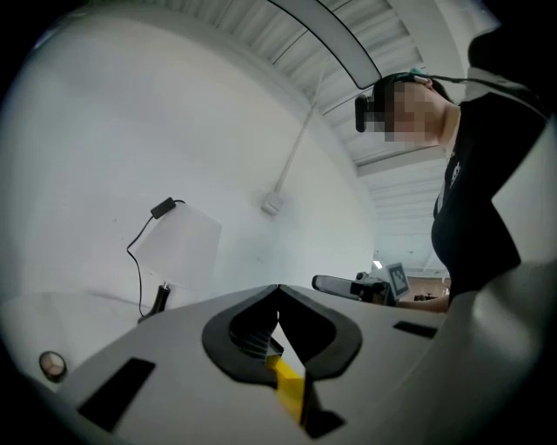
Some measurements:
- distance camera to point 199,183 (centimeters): 45.6
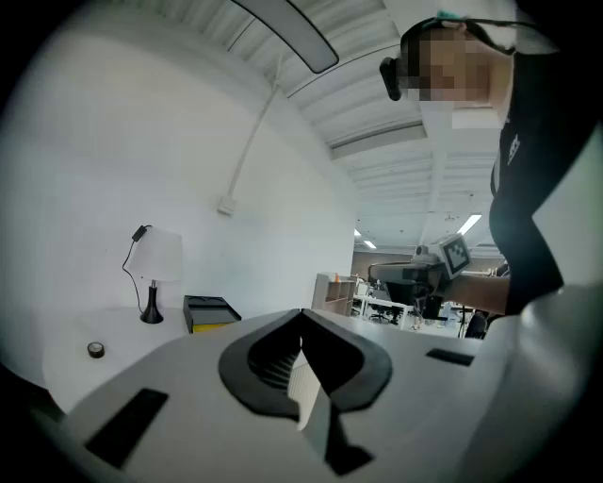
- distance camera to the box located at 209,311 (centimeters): 53.1
